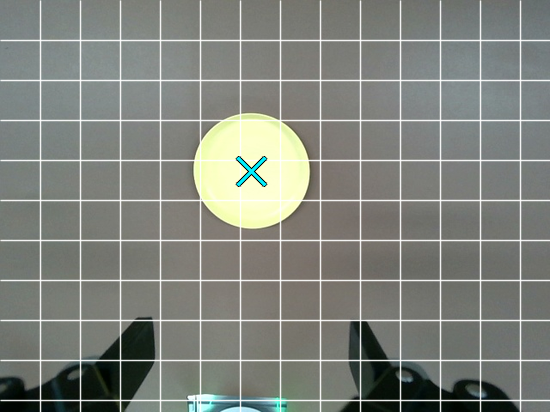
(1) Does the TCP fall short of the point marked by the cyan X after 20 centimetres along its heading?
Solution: Yes
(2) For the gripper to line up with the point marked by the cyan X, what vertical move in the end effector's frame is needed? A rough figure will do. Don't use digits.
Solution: Up seven centimetres
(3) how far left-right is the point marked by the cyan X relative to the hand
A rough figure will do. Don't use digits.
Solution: Left three centimetres
